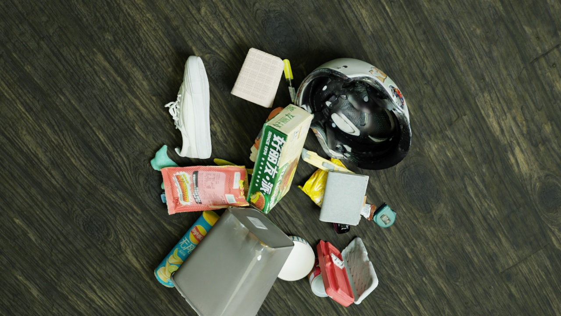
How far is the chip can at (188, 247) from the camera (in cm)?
102.5
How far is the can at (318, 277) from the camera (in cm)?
105.6
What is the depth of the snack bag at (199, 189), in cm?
97.7
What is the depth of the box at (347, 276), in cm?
98.9
